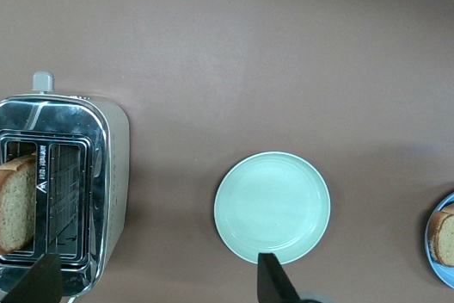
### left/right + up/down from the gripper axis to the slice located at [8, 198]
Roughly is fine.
You'd move 183 millimeters to the left and 28 millimeters down.

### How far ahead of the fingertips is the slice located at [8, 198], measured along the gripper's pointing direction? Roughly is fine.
About 202 millimeters.

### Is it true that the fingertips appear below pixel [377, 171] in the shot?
Yes.

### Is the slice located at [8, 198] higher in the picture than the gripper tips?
Yes.

